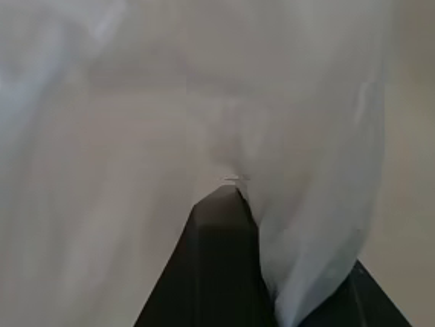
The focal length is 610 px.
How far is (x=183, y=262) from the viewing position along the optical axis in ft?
0.220

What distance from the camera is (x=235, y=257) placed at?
6.7 centimetres

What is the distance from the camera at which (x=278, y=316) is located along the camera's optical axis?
0.065 m

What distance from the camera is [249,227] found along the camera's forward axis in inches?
2.76

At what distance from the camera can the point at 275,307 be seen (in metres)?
0.066

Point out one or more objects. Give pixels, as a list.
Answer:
- film (5, 97)

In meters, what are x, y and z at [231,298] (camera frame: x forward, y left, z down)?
(0.064, -0.001, 0.014)

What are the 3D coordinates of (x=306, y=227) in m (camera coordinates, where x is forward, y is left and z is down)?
(0.068, -0.010, 0.007)

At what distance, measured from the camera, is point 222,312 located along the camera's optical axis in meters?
0.063

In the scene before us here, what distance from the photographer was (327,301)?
6.4 centimetres

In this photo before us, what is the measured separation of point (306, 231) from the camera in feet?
0.223
